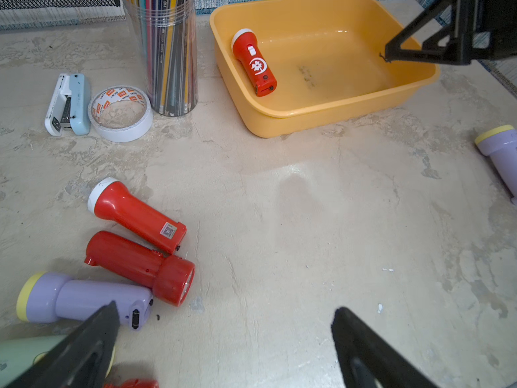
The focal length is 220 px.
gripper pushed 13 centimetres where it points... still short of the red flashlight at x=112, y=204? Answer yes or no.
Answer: yes
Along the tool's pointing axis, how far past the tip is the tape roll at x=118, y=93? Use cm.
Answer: Estimated 33.5 centimetres.
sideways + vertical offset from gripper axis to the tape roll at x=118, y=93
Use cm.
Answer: The in-plane displacement from the gripper axis to the tape roll at x=118, y=93 amounts to 18.0 centimetres to the left and 6.0 centimetres up.
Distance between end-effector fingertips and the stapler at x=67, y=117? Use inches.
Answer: It measures 14.4 inches.
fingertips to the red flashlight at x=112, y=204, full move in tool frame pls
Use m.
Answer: The fingertips will meet the red flashlight at x=112, y=204 after a gripper-frame move of 0.137 metres to the left, 0.041 metres down and 0.167 metres forward.
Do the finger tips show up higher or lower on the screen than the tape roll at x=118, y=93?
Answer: The finger tips are lower in the image.
